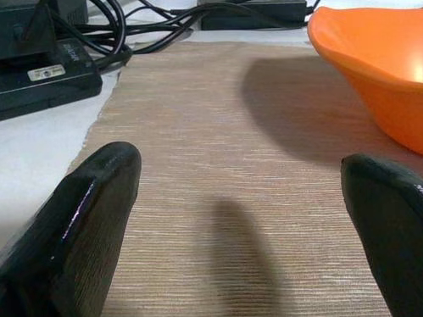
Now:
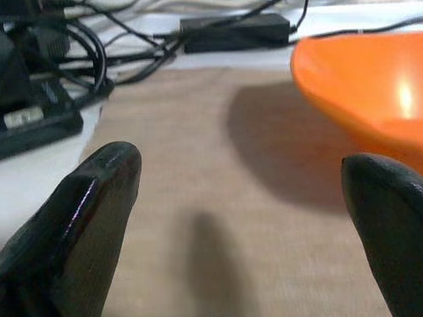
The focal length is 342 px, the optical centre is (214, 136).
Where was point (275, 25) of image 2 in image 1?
[292, 3]
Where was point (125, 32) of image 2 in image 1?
[142, 6]
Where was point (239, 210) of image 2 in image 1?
[253, 163]
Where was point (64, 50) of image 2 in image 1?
[83, 21]
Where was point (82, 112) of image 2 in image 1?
[102, 74]
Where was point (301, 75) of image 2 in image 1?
[319, 36]
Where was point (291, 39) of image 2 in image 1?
[307, 19]
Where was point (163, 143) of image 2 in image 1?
[179, 104]
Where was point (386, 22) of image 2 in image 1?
[405, 6]
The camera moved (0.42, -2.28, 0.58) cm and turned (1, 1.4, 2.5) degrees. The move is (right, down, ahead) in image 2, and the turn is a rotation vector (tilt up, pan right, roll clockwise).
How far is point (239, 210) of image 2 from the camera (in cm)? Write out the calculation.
Same point in image 1: (253, 163)
Lens distortion: small
With the camera's turn undone = (253, 163) rotated by (-1, -1.4, -2.5) degrees = (246, 167)
Shift in y = 167 − 210 = -43 px
Pixels from centre = 167 − 136 = 31 px
Depth = (focal length × move down − pixels from centre × move ahead) ÷ shift = (342 × (-2.28) − 31 × 0.58) ÷ (-43) = (-779.76 − 17.98) ÷ (-43) = -797.74 ÷ (-43) = 18.6 cm
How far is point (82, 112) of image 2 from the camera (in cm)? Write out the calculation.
Same point in image 1: (102, 74)
Lens distortion: small
With the camera's turn undone = (102, 74) rotated by (-1, -1.4, -2.5) degrees = (91, 85)
Shift in y = 85 − 112 = -27 px
Pixels from centre = 85 − 136 = -51 px
Depth = (focal length × move down − pixels from centre × move ahead) ÷ shift = (342 × (-2.28) − (-51) × 0.58) ÷ (-27) = (-779.76 − (-29.58)) ÷ (-27) = -750.18 ÷ (-27) = 27.8 cm
